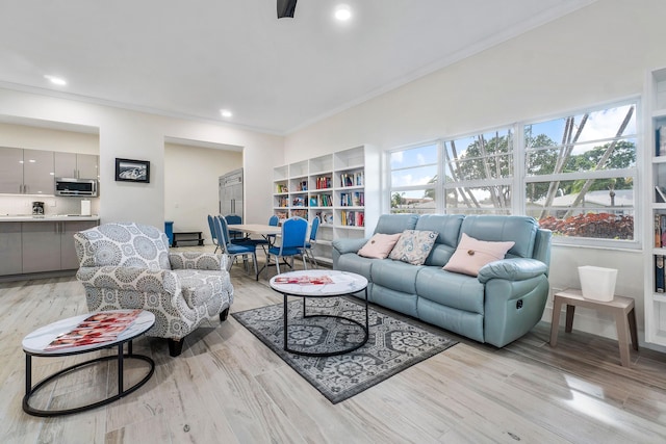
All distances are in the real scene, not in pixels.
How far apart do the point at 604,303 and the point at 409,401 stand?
1.56 meters

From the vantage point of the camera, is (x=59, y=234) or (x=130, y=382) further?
(x=59, y=234)

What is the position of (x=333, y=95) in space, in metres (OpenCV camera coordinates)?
(0.01, -1.96, 4.58)

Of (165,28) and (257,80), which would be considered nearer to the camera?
(165,28)

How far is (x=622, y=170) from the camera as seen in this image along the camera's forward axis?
2.37 m

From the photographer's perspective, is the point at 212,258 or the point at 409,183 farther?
the point at 409,183

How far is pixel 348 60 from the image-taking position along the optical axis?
3.50m

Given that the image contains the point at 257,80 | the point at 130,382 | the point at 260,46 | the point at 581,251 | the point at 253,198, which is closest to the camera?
the point at 130,382

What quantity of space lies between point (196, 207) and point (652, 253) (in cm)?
874

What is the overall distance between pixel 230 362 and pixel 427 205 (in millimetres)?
2959

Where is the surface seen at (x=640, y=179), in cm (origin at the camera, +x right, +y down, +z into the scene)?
(236, -33, 228)

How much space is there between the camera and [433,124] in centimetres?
367

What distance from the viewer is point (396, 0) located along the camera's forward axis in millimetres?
2477

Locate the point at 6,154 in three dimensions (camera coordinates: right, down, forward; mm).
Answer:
(-5239, -1086, 4770)

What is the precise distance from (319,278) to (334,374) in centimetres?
81

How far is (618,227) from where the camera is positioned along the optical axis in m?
2.41

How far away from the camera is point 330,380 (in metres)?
1.78

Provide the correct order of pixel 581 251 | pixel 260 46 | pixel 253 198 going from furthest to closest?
pixel 253 198 → pixel 260 46 → pixel 581 251

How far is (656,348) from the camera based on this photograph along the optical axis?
2125 mm

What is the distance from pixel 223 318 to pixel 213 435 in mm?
1449

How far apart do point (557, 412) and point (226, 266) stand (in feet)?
8.30

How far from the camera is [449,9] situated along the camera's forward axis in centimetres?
259

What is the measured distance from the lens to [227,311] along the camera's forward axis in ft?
8.97
